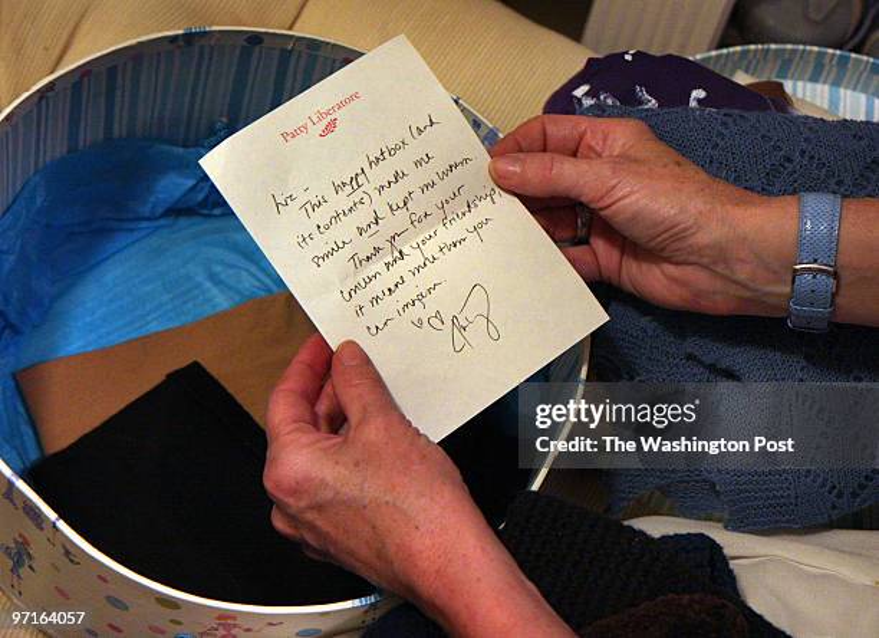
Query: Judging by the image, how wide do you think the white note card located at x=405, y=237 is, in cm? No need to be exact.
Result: 12 centimetres
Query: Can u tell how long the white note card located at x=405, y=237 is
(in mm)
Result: 183 millimetres
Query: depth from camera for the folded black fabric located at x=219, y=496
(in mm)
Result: 771 millimetres
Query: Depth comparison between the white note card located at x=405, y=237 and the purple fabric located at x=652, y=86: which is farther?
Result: the purple fabric
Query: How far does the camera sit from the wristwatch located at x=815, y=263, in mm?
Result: 693 millimetres
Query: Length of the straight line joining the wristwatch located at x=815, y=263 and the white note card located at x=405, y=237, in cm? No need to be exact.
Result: 21 centimetres
